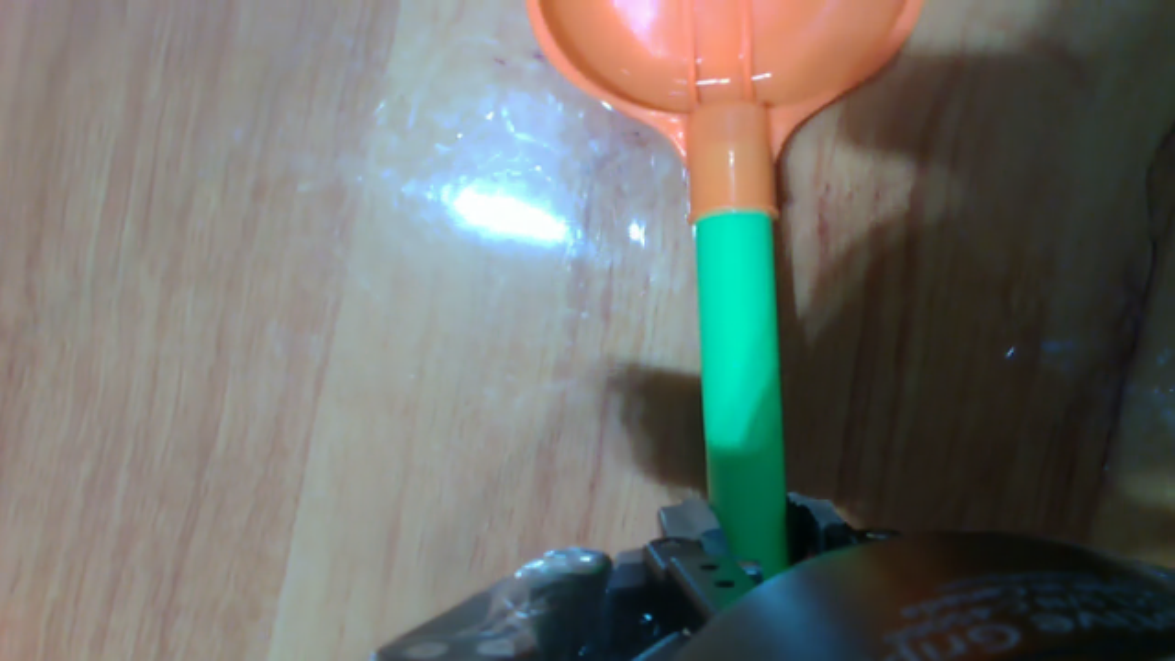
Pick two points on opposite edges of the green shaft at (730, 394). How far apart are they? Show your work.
Physical size ≈ 1.6 cm
Opposite edges: (704, 396), (779, 392)
Size in pixels = √((779 - 704)² + (396 - 392)²) = 75 px
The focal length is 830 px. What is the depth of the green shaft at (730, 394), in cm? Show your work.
Distance from the camera = focal length × physical size / size in pixels = 830 × 1.6 / 75 = 17.7 cm
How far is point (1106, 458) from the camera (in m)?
0.253
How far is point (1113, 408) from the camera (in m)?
0.250
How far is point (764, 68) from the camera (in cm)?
20.2
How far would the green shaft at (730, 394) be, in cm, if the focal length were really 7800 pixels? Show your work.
Distance from the camera = focal length × physical size / size in pixels = 7800 × 1.6 / 75 = 166.4 cm
